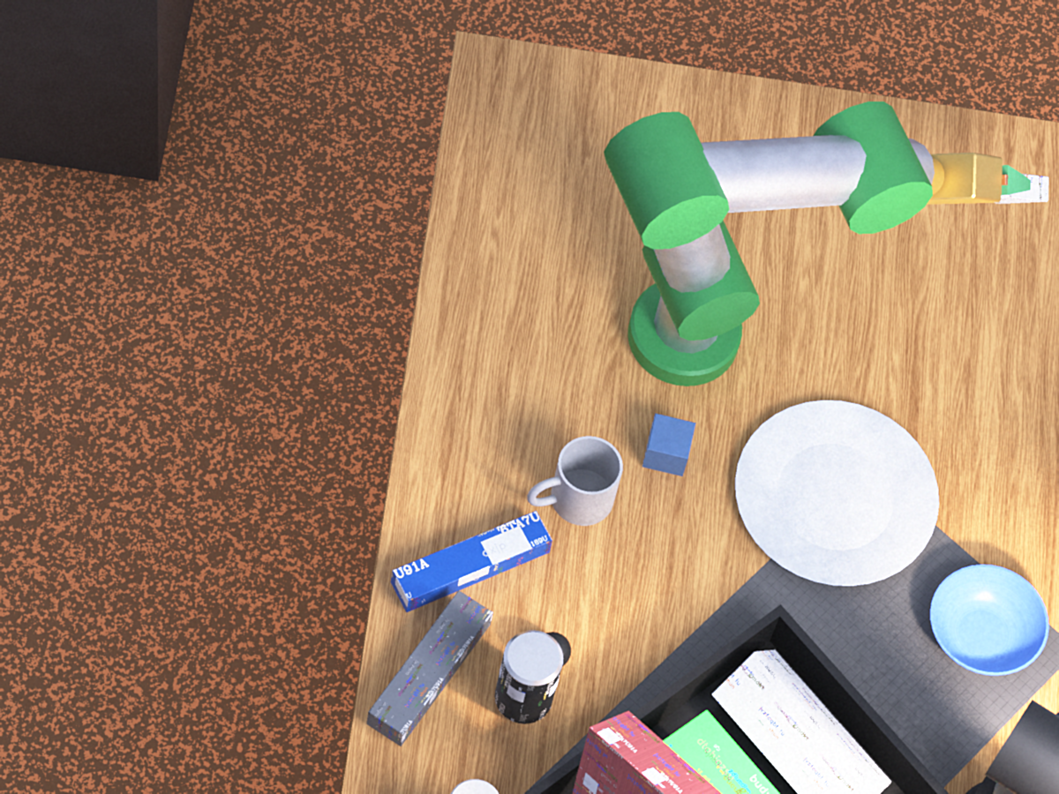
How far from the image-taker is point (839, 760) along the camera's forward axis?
3647 mm

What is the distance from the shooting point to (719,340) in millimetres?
3944

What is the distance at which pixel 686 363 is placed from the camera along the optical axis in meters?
3.92

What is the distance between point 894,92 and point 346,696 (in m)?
1.31

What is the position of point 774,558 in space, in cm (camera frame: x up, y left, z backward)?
(-18.7, -28.5, -383.8)

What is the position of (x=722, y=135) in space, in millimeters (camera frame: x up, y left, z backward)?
(326, -240, -4119)

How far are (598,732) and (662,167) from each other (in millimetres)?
610

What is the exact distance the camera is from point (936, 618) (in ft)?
12.51

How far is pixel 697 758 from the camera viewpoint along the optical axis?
3.61 m

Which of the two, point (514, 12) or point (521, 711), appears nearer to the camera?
point (521, 711)

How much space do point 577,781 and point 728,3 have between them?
1.86 meters

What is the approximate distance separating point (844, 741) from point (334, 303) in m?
1.39

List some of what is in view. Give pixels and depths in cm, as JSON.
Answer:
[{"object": "bowl", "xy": [989, 619], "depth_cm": 384.2}, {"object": "plate", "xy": [837, 492], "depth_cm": 389.9}]

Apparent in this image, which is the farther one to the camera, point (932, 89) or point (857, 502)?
point (932, 89)

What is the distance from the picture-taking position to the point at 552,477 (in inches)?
149.42

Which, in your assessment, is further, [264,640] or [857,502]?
[264,640]

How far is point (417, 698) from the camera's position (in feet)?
12.11

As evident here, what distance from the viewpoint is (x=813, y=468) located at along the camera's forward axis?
3.91m
